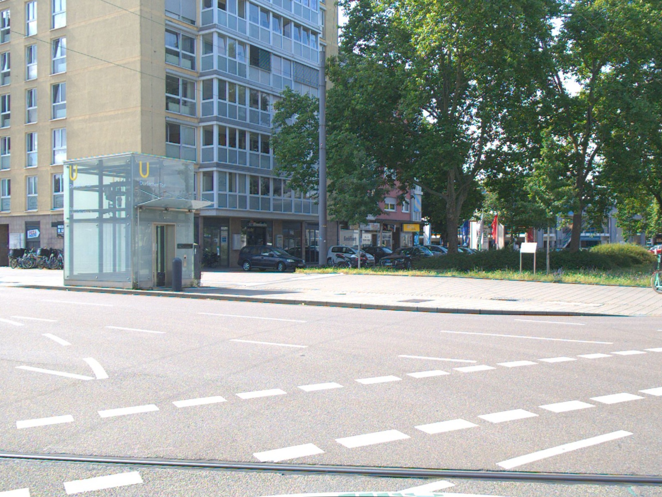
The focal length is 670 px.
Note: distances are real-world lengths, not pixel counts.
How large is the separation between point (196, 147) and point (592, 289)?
91.6 ft

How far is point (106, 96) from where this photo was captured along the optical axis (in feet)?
134

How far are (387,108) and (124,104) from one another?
15.6 metres

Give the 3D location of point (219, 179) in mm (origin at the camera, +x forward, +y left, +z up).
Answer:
(42369, 6979, 4168)

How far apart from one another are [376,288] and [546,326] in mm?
11714

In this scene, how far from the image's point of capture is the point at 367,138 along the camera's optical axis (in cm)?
4170

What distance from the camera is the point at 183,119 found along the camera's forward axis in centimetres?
4179

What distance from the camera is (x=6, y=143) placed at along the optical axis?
4690cm

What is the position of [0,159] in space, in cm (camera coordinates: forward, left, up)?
(4716, 2287, 586)

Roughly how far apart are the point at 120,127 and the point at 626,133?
93.0 feet

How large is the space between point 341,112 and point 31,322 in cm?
2715

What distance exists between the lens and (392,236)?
65.1 metres

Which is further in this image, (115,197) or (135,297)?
(115,197)

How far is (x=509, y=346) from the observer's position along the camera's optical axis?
9.71 m

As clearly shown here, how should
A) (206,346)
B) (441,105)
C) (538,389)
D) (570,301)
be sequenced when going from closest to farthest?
(538,389), (206,346), (570,301), (441,105)

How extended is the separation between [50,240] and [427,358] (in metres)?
40.6

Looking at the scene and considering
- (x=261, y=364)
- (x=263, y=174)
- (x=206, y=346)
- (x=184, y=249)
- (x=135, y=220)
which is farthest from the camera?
(x=263, y=174)

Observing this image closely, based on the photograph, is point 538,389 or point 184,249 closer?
point 538,389

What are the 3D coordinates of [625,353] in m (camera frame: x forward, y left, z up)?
(8.93, -4.00, -1.35)

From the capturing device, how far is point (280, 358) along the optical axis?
8.85m

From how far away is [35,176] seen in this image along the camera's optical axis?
147ft

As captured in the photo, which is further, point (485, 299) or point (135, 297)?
point (135, 297)

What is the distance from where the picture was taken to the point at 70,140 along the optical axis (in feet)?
140
